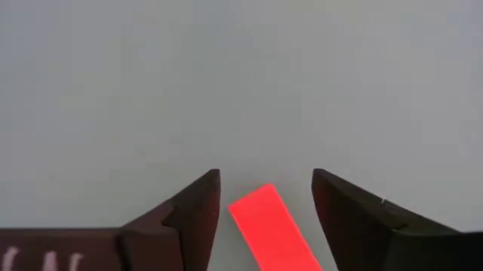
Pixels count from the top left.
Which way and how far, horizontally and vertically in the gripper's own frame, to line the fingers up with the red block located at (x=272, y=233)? 0.005 m to the right, then 0.040 m down
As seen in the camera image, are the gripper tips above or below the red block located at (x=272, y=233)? above
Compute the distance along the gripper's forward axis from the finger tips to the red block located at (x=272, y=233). 0.009 m
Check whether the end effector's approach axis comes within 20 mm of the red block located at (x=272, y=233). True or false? false
